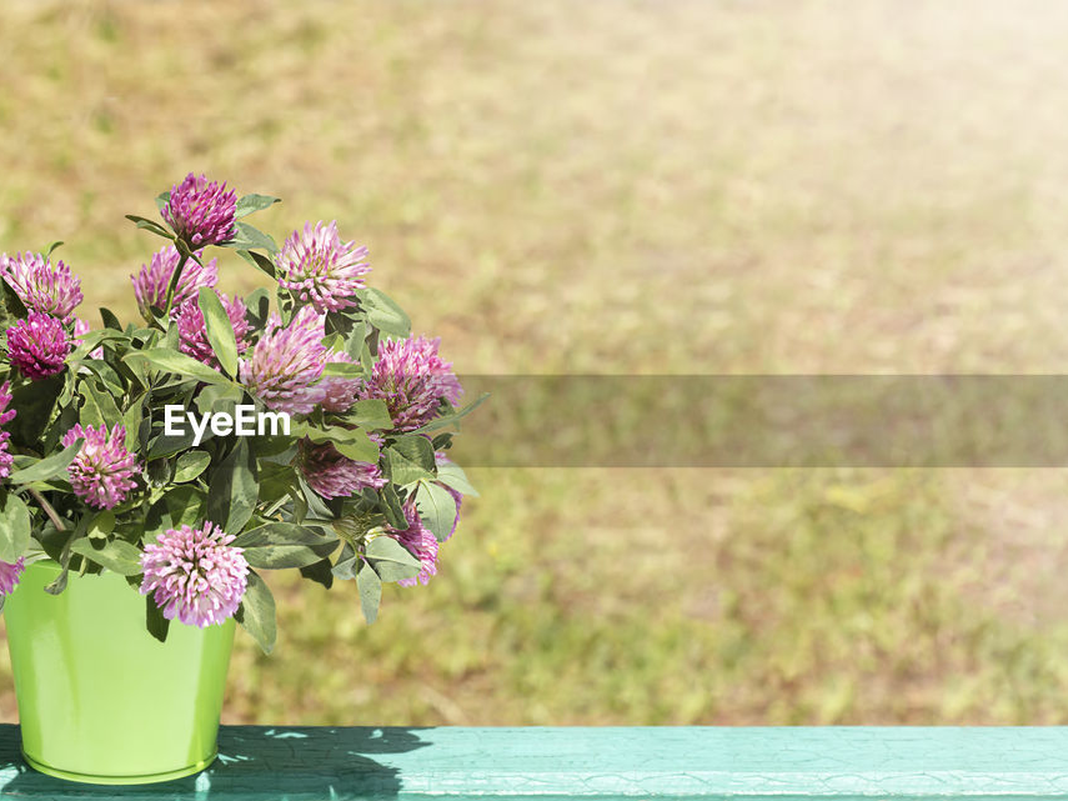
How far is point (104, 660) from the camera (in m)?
1.530
